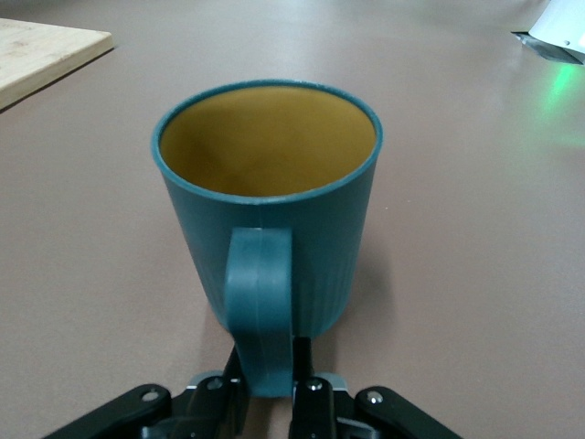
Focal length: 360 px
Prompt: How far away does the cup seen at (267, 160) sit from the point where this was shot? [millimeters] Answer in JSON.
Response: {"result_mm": 163}

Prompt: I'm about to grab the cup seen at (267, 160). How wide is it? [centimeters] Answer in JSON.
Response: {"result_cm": 6.6}

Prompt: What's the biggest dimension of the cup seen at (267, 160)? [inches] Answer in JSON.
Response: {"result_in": 4.3}

